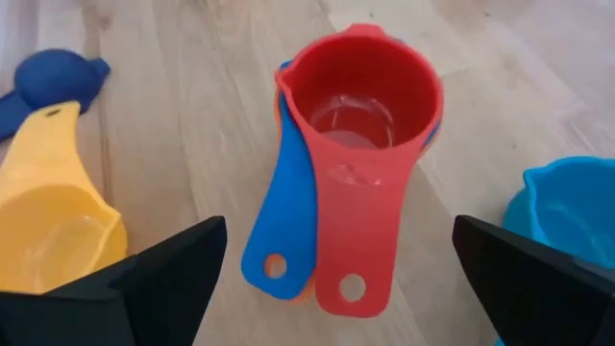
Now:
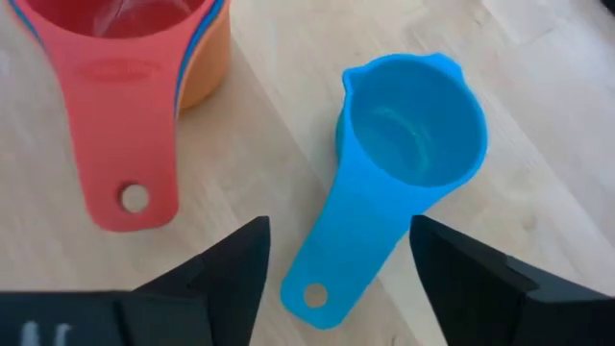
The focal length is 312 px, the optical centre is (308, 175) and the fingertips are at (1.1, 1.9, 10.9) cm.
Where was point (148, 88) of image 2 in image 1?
[383, 194]
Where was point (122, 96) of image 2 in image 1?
[363, 199]
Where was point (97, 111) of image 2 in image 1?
[343, 209]
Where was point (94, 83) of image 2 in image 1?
[343, 186]
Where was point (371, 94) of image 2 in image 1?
[550, 193]
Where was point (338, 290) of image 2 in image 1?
out of view
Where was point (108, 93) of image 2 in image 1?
[352, 195]
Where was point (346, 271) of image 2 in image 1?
out of view
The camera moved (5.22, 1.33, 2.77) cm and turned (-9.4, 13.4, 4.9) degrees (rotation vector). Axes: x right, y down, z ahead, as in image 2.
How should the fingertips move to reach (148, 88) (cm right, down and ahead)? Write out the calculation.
Same point in image 1: (383, 194)
Lens distortion: small
Corrected for the turn = (383, 194) rotated by (9.4, -13.4, -4.9) degrees = (308, 139)
Disparity in x = 308 - 148 = 160 px
Pixels from centre = 308 - 308 = 0 px
Depth = (focal length * move right - pixels from centre * move ahead) / disparity = (312 * 5.22 - 0 * 2.77) / 160 = (1628.64 - 0) / 160 = 1628.64 / 160 = 10.2 cm
Right of the camera = (x - centre x) * depth / focal length = (148 - 308) * 10.2 / 312 = -5.2 cm
Down from the camera = (y - centre y) * depth / focal length = (88 - 175) * 10.2 / 312 = -2.8 cm
From the fingertips = (right, down, depth) - fingertips = (-5.2, -2.8, 10.2) - (1.1, 1.9, 10.9) = (-6.3, -4.7, -0.7) cm
If I closed now, would that point be between the fingertips? no
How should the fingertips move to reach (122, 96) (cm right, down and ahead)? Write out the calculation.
Same point in image 1: (363, 199)
Lens distortion: small
Corrected for the turn = (363, 199) rotated by (9.4, -13.4, -4.9) degrees = (289, 146)
Disparity in x = 289 - 122 = 167 px
Pixels from centre = 289 - 308 = -19 px
Depth = (focal length * move right - pixels from centre * move ahead) / disparity = (312 * 5.22 - (-19) * 2.77) / 167 = (1628.64 - (-52.63)) / 167 = 1681.27 / 167 = 10.1 cm
Right of the camera = (x - centre x) * depth / focal length = (122 - 308) * 10.1 / 312 = -6.0 cm
Down from the camera = (y - centre y) * depth / focal length = (96 - 175) * 10.1 / 312 = -2.6 cm
From the fingertips = (right, down, depth) - fingertips = (-6.0, -2.6, 10.1) - (1.1, 1.9, 10.9) = (-7.1, -4.5, -0.8) cm
If I closed now, would that point be between the fingertips? no
